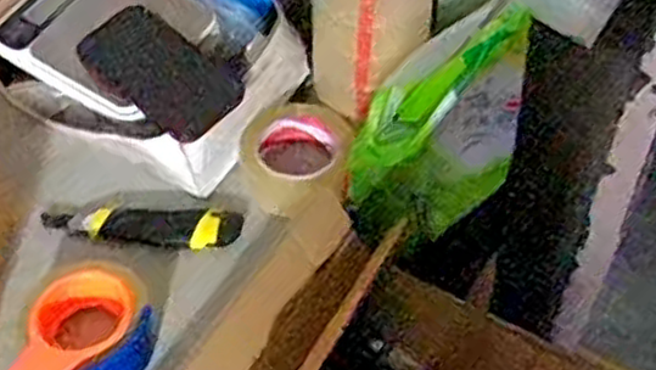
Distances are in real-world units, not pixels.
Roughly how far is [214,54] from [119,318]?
268 mm

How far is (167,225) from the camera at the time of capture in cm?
79.8

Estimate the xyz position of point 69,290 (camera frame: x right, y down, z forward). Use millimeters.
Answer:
(-211, 85, 706)

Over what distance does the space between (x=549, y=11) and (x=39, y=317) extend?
0.494m

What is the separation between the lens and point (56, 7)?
85.9 centimetres

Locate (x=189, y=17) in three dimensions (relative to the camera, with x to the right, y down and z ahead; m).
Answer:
(-0.138, -0.166, 0.832)

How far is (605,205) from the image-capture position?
2.856 ft

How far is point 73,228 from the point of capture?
808 millimetres

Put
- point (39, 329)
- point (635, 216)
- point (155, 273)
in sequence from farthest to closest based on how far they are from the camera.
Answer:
point (635, 216) > point (155, 273) > point (39, 329)

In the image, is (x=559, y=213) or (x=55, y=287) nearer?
(x=55, y=287)

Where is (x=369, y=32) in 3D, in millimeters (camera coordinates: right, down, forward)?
(38, -139, 768)

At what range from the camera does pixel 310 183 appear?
0.803 meters

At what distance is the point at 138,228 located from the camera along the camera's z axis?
79.4 centimetres

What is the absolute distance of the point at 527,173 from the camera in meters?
0.898

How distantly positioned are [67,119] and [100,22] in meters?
0.103

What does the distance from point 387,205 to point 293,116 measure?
0.519ft

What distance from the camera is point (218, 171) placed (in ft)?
2.656

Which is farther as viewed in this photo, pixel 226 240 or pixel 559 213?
pixel 559 213

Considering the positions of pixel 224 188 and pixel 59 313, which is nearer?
pixel 59 313

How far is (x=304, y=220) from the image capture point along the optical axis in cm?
80.2

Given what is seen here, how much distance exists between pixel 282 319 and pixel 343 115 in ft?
0.743

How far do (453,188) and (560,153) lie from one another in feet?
0.413

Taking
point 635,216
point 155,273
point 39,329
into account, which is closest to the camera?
point 39,329
